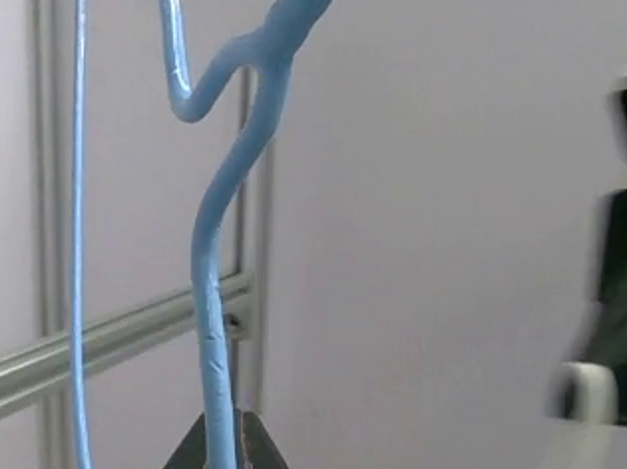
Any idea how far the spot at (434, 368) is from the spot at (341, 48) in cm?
approximately 34.3 centimeters
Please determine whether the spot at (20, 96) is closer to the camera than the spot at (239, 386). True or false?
false
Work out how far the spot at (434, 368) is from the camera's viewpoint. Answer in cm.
approximately 82.6 centimeters
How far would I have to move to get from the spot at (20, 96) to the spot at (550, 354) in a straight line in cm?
approximately 66.9 centimeters
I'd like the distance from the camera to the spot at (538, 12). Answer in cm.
approximately 76.3 centimeters
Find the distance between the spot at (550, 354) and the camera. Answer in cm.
approximately 78.5 centimeters
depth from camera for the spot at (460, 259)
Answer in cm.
approximately 80.6 centimeters
